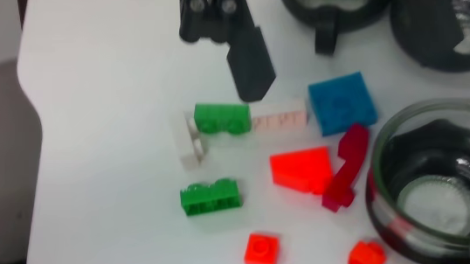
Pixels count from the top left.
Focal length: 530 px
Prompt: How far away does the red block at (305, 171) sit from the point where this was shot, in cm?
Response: 28.4 centimetres

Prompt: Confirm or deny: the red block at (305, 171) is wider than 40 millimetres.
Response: no

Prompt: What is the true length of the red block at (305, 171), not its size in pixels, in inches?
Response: 1.3 inches

